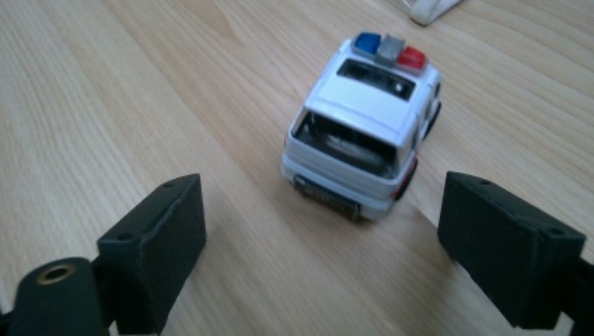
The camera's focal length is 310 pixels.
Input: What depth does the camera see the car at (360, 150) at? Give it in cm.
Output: 8.6 centimetres.
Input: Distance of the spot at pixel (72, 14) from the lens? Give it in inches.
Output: 6.1 inches.
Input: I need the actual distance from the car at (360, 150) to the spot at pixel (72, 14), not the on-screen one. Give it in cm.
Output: 16.9 centimetres.
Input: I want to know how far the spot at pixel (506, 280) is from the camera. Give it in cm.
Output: 6.4 centimetres.
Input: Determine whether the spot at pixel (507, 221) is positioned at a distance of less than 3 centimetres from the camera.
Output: No.
